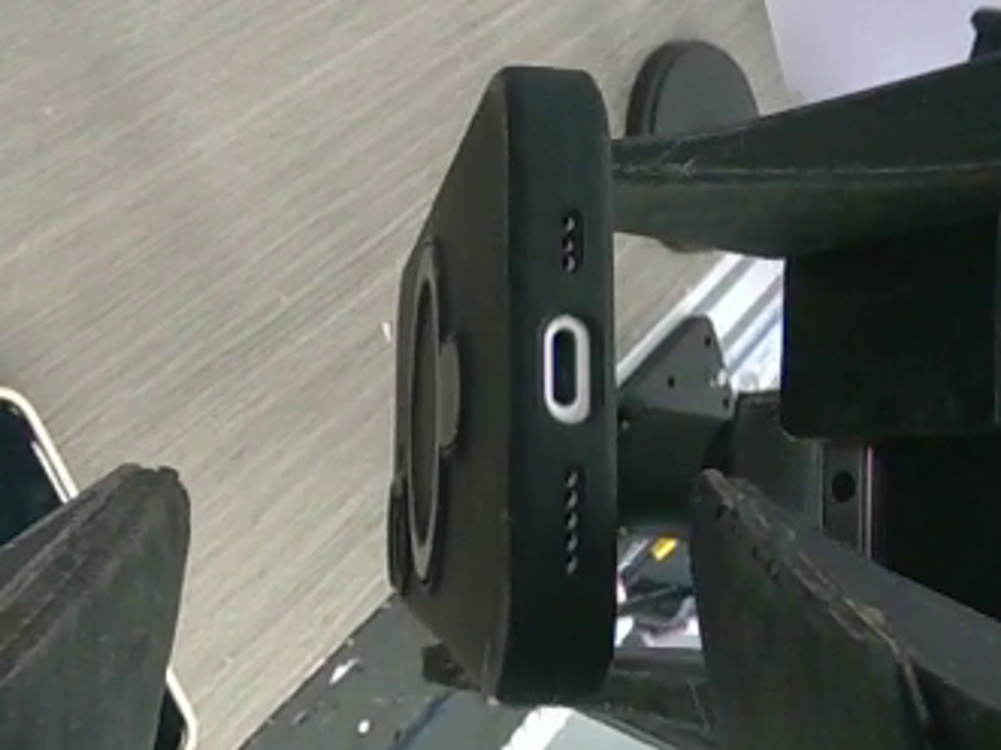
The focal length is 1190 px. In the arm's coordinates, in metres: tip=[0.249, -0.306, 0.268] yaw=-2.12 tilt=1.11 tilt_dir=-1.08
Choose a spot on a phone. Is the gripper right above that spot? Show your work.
Phone: at (506, 406)
Spot straight below the gripper: (432, 484)
Offset right in the image ≈ -0.010 m (measured in the arm's xy plane; from this camera angle, the point appears right of the landing spot)
Offset up in the image ≈ 0.011 m
Image right, in the arm's axes = (cos(yaw), sin(yaw)) = (cos(-2.12), sin(-2.12)) = (-0.522, -0.853)
Image up, in the arm's axes = (-sin(yaw), cos(yaw)) = (0.853, -0.522)
Move = offset right × image right + offset up × image up = -0.010 × (-0.522, -0.853) + 0.011 × (0.853, -0.522) = (0.015, 0.003) m
Goal = tip + move = (0.249, -0.306) + (0.015, 0.003) = (0.264, -0.303) m
Distance to move = √(0.015² + 0.003²) = 0.015 m
Lined up (within 0.02 m)? 0.015 < 0.02, so yes
